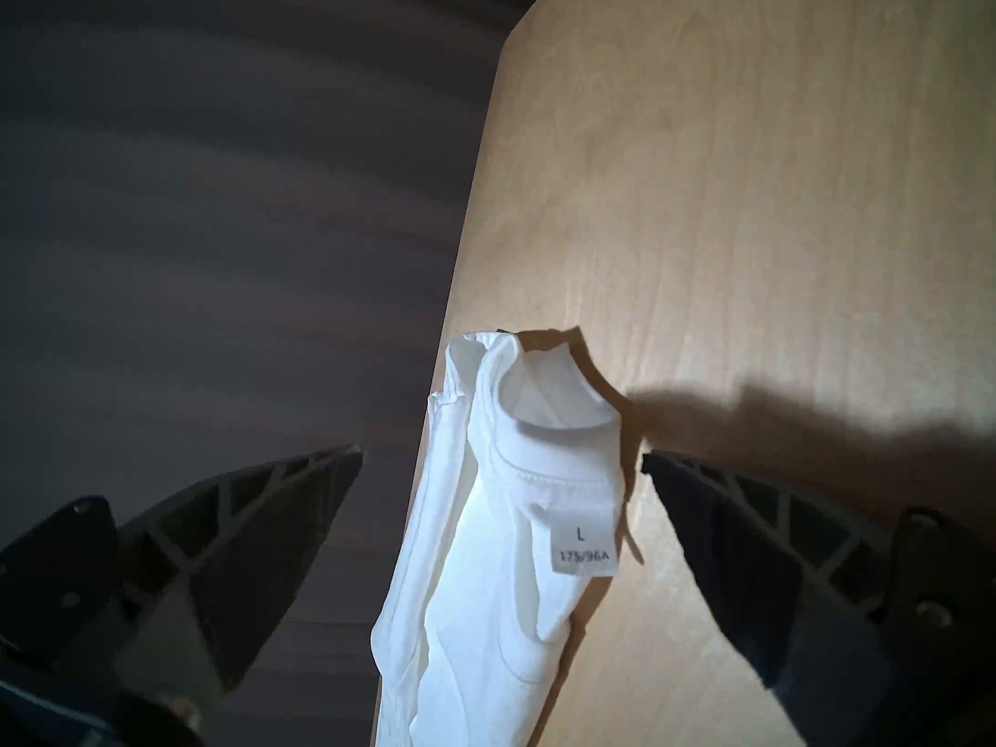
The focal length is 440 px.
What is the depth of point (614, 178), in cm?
18.4
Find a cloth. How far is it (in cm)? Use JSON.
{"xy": [524, 441], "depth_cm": 14.8}
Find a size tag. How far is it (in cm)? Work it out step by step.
Pixel: (581, 535)
Opposite edges: (580, 508), (585, 576)
Apparent size = √((585 - 580)² + (576 - 508)²) = 68 px
Real size ≈ 2.1 cm
Distance = focal length × real size / apparent size = 440 × 2.1 / 68 = 13.6 cm
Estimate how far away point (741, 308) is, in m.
0.115
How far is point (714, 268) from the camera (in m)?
0.125
